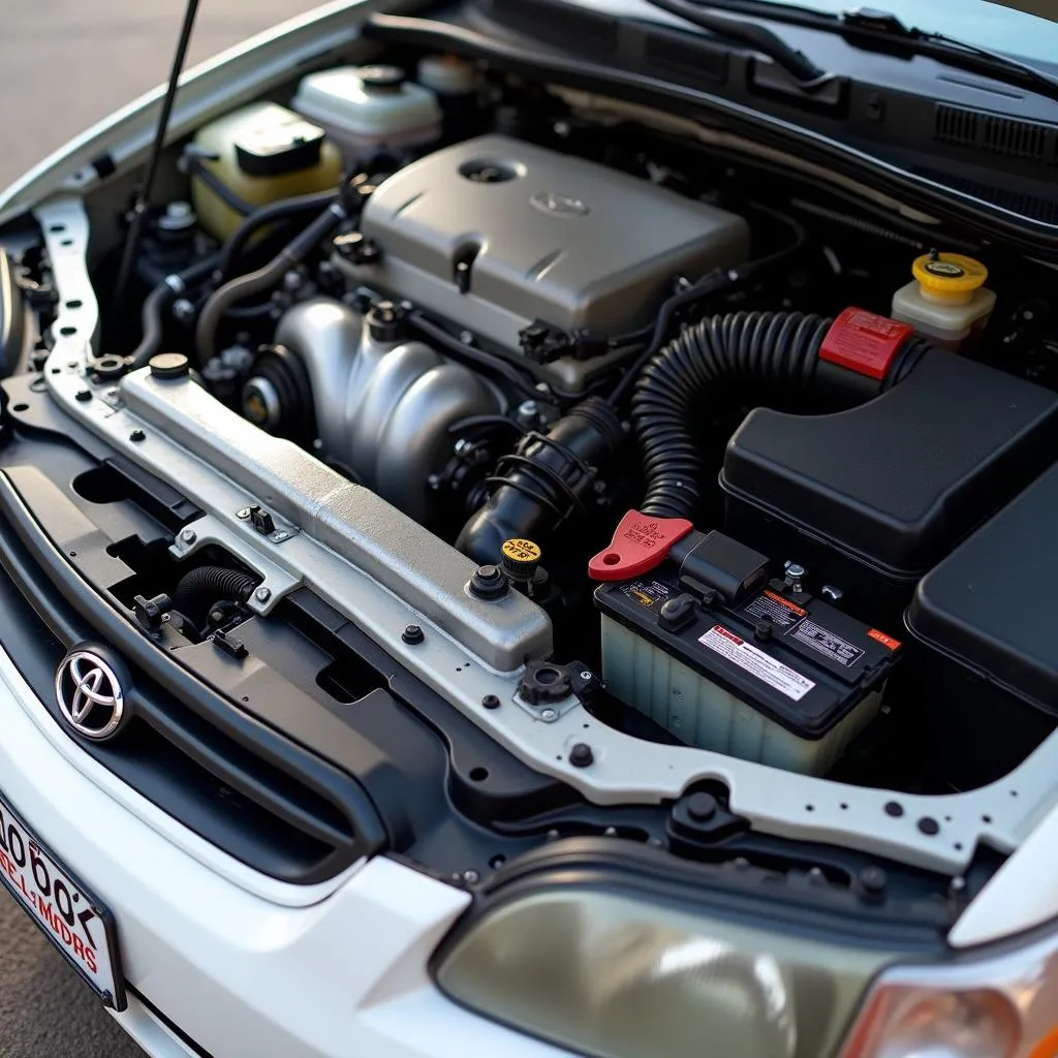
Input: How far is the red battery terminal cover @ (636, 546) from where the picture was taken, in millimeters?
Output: 1493 millimeters
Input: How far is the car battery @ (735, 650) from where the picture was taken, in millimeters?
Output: 1413 millimeters
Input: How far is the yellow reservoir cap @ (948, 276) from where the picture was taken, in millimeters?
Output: 1676 millimeters
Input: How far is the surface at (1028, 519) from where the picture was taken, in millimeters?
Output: 1436 millimeters
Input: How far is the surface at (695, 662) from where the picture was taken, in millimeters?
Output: 1412 millimeters
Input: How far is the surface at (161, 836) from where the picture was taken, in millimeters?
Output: 1418 millimeters
